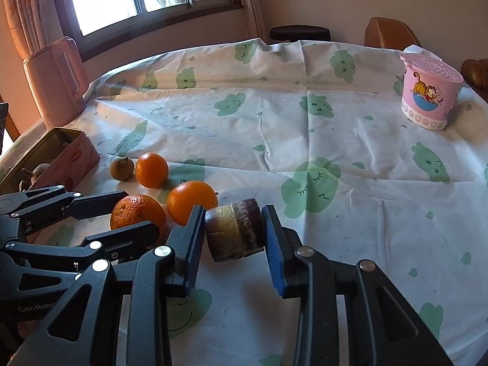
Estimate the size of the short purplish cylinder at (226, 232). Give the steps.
Physical span ≈ 3.0 cm
Edge pixels: (206, 237), (263, 224)
Span in pixels = √((263 - 206)² + (237 - 224)²) = 58 px
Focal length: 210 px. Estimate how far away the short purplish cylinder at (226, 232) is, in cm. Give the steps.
Depth = focal length × physical span / span in pixels = 210 × 3.0 / 58 = 10.9 cm
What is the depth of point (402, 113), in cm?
23.0
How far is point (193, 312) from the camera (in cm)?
10.8
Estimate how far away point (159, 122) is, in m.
0.29
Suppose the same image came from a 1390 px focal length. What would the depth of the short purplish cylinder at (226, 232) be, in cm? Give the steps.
Depth = focal length × physical span / span in pixels = 1390 × 3.0 / 58 = 71.9 cm
